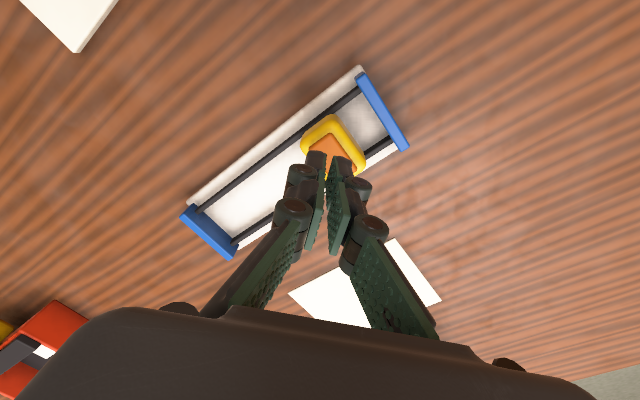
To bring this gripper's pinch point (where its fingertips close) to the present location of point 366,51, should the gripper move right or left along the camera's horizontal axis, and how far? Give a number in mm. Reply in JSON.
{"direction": "right", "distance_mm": 36}

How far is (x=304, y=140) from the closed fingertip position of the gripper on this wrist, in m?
0.067

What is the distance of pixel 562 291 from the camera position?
1.160ft

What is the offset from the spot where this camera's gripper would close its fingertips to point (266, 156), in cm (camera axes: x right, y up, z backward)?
(-5.6, 3.1, -9.1)

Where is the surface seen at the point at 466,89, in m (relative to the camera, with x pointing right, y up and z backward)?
(0.132, 0.100, -0.242)

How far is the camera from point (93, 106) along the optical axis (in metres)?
0.267

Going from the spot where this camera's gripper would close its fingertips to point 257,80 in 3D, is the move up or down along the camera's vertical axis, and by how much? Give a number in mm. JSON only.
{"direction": "up", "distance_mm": 99}

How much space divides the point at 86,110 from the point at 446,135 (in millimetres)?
359

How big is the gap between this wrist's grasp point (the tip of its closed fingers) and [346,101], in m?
0.098

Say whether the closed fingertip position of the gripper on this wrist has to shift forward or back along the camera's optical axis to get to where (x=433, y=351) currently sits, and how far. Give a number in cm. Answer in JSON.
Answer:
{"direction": "back", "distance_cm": 11.6}

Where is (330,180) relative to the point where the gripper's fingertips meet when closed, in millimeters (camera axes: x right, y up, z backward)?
(3, 1, 1)

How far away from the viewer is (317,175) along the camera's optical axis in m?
0.154

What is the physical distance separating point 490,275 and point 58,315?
2.043 ft

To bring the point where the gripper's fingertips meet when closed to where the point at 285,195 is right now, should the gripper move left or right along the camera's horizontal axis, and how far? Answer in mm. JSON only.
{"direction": "left", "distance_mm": 21}

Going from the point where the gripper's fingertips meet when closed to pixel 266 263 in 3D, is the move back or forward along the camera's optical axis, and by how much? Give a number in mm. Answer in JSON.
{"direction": "back", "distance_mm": 89}

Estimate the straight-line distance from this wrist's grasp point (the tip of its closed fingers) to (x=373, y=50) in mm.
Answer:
139

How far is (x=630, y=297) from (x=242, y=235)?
0.505 metres

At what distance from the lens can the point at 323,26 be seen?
22.5cm

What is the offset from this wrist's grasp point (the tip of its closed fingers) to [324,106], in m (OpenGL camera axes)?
(0.000, 0.074, -0.076)

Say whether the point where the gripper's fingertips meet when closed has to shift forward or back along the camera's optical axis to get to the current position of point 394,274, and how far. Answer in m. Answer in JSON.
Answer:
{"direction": "back", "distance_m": 0.079}
